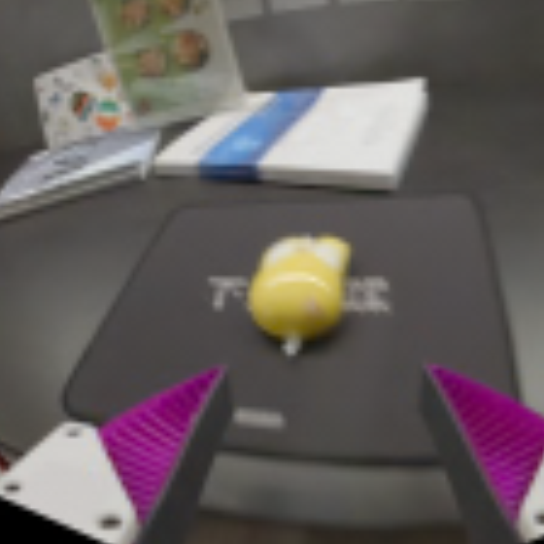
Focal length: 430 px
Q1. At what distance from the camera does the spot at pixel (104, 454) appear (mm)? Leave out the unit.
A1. 97

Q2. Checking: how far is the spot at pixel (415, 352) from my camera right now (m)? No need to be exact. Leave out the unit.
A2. 0.25

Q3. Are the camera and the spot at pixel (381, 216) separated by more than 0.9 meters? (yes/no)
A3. no

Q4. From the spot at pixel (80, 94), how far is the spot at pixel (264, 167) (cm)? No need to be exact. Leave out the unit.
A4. 48

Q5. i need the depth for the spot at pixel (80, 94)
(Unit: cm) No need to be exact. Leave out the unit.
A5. 68

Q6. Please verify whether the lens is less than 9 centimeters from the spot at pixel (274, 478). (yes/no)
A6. no

